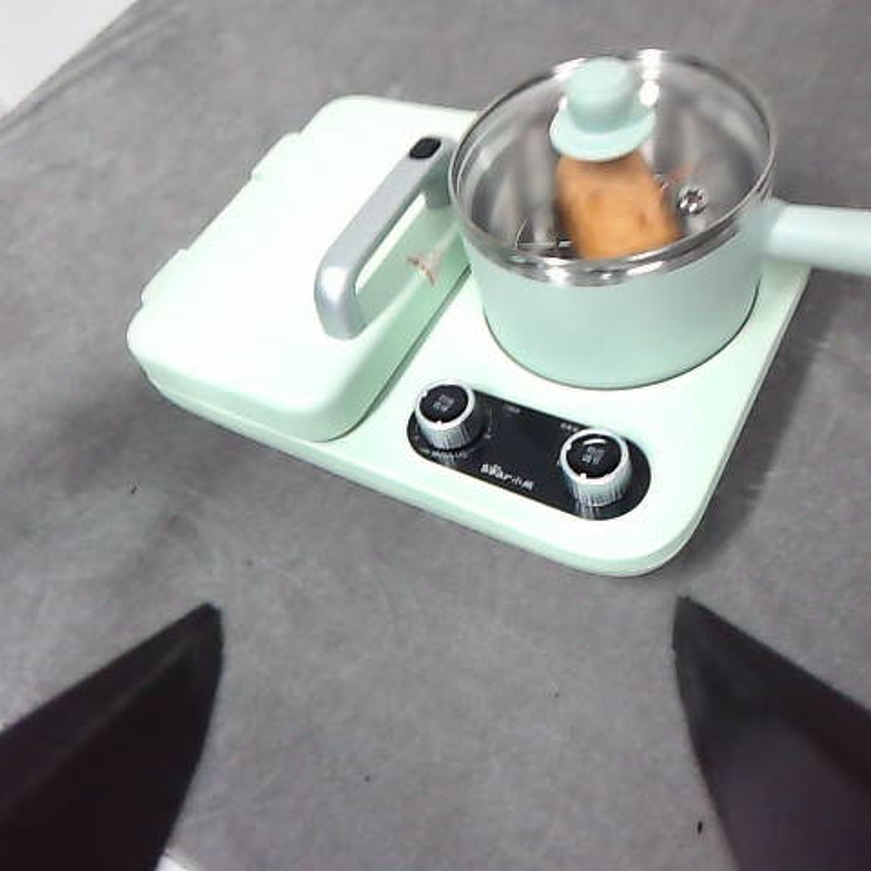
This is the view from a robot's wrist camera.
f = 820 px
Query: Quick check: does the orange-brown potato at (610, 202) need to move right to match the stationary gripper's horizontal position?
Result: no
Query: For alignment with the gripper, which side of the frame should the steamer at (610, 311) be shifted toward?
Result: left
